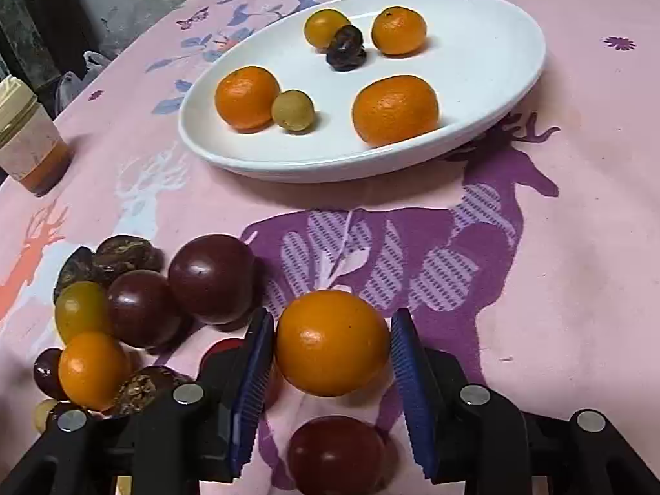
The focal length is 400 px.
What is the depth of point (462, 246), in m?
0.17
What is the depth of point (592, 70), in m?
0.21
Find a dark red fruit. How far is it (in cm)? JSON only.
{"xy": [336, 457], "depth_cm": 10.4}
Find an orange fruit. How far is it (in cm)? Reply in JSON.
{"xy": [332, 343], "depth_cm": 11.3}
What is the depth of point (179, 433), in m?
0.06
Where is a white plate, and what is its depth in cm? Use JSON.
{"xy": [498, 82], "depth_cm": 22.1}
